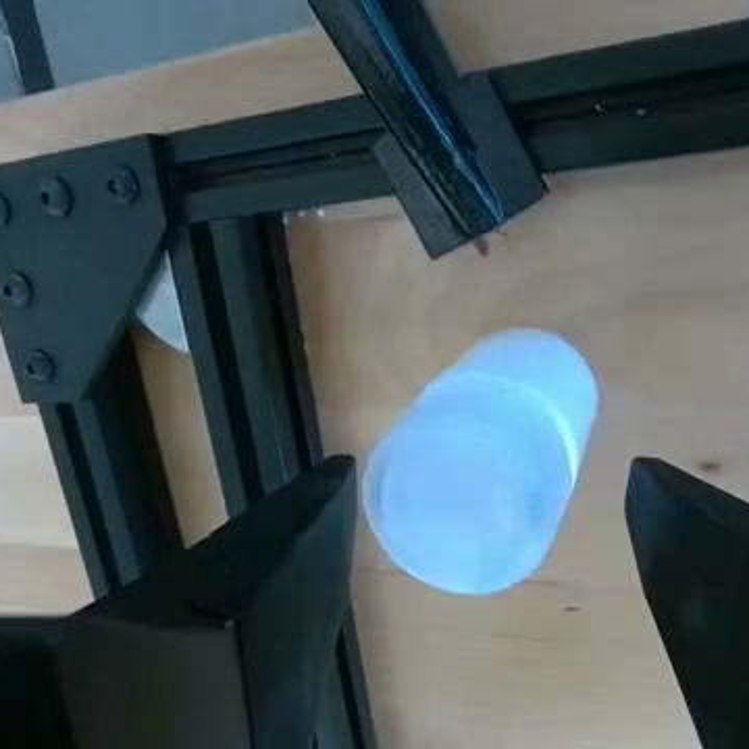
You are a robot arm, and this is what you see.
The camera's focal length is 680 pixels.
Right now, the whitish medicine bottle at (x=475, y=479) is 5 mm from the gripper tips.
